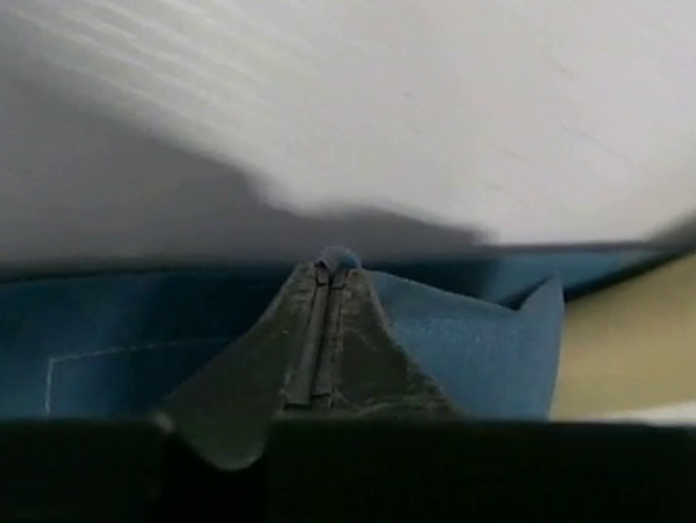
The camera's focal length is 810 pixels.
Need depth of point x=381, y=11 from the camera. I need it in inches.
6.2 inches.
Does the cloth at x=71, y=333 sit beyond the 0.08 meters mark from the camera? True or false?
True.
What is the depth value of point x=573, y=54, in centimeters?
18.3 centimeters.
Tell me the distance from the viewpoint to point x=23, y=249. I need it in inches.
6.2 inches.
